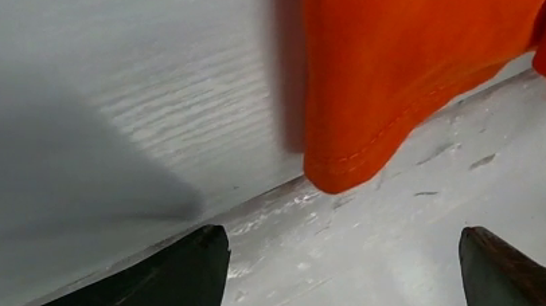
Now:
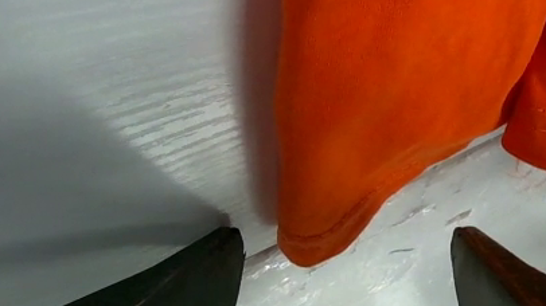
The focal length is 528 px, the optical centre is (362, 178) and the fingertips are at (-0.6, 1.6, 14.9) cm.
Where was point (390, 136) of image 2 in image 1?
[420, 49]
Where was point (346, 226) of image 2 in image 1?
[374, 150]
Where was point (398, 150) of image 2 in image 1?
[428, 67]
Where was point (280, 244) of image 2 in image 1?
[307, 172]
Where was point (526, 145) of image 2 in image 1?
out of view
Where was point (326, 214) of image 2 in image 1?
[354, 135]
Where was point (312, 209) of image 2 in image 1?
[341, 129]
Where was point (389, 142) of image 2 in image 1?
[418, 57]
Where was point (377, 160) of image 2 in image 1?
[405, 77]
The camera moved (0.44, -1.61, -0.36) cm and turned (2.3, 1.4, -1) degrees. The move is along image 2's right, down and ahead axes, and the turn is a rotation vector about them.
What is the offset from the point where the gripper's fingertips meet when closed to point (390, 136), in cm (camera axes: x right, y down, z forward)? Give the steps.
Match in image 1: (420, 49)
Lens distortion: small
Corrected for the turn = (420, 49) rotated by (-2.3, -1.4, 1) degrees = (409, 72)
Disparity in y = 72 - 136 = -64 px
Pixels from centre = 72 - 178 = -106 px
Depth = (focal length * move down - pixels from centre * move ahead) / disparity = (528 * (-1.61) - (-106) * (-0.36)) / (-64) = (-850.08 - 38.16) / (-64) = -888.24 / (-64) = 13.9 cm
Right of the camera = (x - centre x) * depth / focal length = (390 - 362) * 13.9 / 528 = 0.7 cm
Down from the camera = (y - centre y) * depth / focal length = (136 - 178) * 13.9 / 528 = -1.1 cm
From the fingertips = (right, down, depth) - fingertips = (0.7, -1.1, 13.9) - (-0.6, 1.6, 14.9) = (1.3, -2.7, -1.0) cm
If I closed now, would that point be between the fingertips? no
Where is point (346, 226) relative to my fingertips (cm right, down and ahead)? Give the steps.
Match in image 1: (374, 150)
Lens distortion: small
Corrected for the turn = (374, 150) rotated by (-2.3, -1.4, 1) degrees = (361, 171)
Disparity in y = 171 - 226 = -55 px
Pixels from centre = 171 - 178 = -7 px
Depth = (focal length * move down - pixels from centre * move ahead) / disparity = (528 * (-1.61) - (-7) * (-0.36)) / (-55) = (-850.08 - 2.52) / (-55) = -852.6 / (-55) = 15.5 cm
Right of the camera = (x - centre x) * depth / focal length = (346 - 362) * 15.5 / 528 = -0.5 cm
Down from the camera = (y - centre y) * depth / focal length = (226 - 178) * 15.5 / 528 = 1.4 cm
From the fingertips = (right, down, depth) - fingertips = (-0.5, 1.4, 15.5) - (-0.6, 1.6, 14.9) = (0.1, -0.2, 0.6) cm
If I closed now, would that point be between the fingertips? maybe
